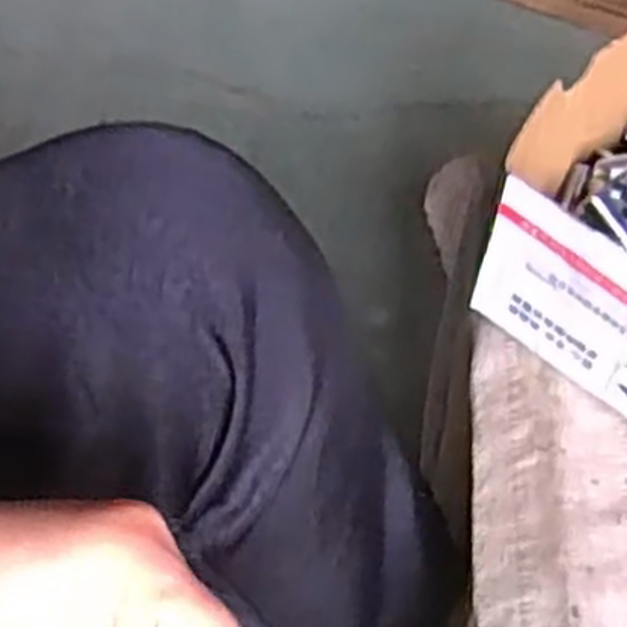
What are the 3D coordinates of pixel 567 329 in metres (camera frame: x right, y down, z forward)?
(0.104, 0.007, 0.426)

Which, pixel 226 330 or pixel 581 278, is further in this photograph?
pixel 581 278

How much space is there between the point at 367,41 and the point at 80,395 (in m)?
0.813

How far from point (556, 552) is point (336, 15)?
805mm

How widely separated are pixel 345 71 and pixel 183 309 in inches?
30.17

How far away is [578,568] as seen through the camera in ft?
1.286

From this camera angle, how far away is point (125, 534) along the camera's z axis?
227 mm

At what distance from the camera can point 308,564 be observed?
1.339 feet

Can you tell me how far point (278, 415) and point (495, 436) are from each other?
0.125 m

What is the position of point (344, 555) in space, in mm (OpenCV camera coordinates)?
(13, 101, 429)

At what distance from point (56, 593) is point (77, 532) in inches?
0.52

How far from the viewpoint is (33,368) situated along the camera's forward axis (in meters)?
0.321

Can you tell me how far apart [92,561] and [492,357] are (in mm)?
272

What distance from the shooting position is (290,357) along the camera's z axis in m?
0.349

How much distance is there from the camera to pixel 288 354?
34.8 cm

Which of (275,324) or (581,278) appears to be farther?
(581,278)

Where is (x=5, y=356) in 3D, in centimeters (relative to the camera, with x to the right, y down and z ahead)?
(-9.1, 1.4, 32.0)

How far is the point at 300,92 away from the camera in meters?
1.032

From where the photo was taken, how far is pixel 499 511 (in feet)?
1.375

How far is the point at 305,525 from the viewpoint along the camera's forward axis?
0.394 meters
